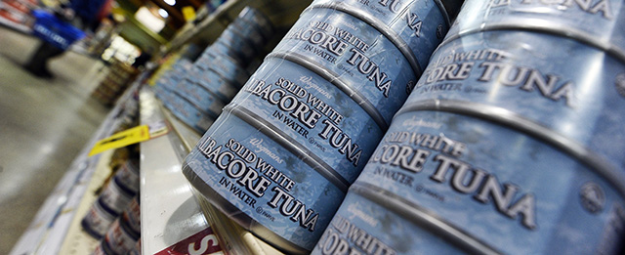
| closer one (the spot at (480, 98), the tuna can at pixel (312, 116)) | the spot at (480, 98) |
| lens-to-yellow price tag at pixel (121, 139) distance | 416 mm |
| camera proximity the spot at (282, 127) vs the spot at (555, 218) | the spot at (555, 218) |
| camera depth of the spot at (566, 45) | 147 mm |
